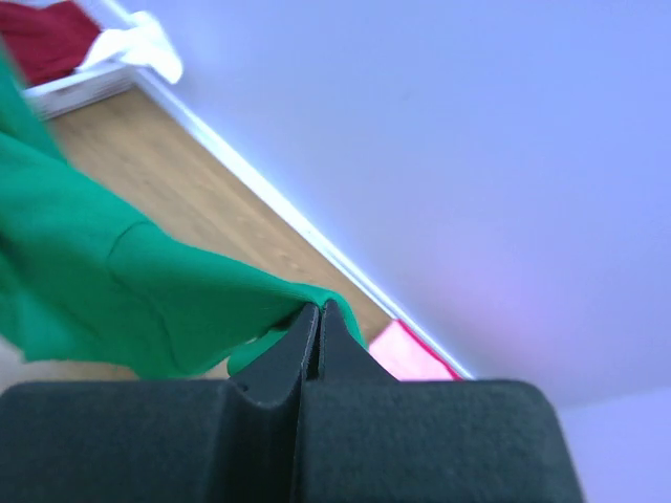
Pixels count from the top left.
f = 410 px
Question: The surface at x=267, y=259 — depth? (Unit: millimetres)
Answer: about 716 millimetres

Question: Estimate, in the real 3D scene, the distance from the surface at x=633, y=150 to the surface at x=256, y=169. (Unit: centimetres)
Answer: about 59.5 centimetres

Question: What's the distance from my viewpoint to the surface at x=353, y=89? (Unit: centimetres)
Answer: about 57.7 centimetres

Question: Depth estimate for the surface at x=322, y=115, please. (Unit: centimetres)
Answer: about 63.2 centimetres

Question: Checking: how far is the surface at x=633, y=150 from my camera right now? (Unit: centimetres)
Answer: about 43.2 centimetres

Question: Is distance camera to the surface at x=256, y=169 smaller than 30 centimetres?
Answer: no

